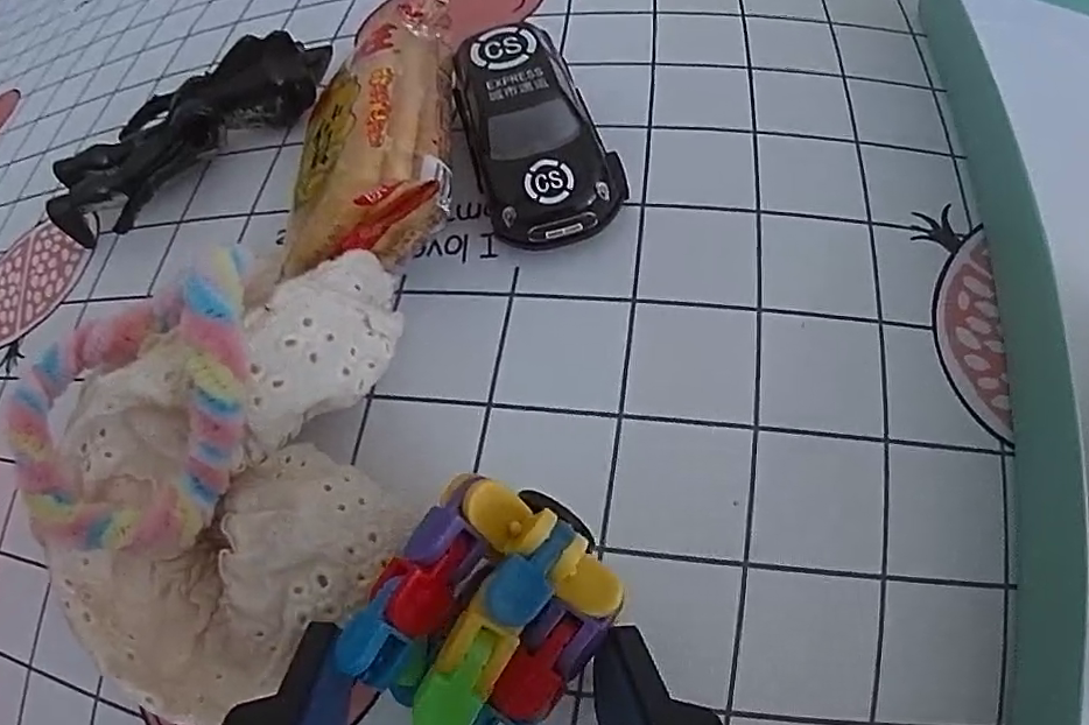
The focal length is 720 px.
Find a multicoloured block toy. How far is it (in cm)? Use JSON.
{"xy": [493, 607], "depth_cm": 10.8}
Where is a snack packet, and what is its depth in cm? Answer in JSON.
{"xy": [377, 176], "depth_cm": 14.7}
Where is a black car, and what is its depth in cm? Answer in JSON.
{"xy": [552, 181], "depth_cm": 15.7}
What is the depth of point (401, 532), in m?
0.135
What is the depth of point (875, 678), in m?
0.117
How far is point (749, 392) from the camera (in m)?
0.145
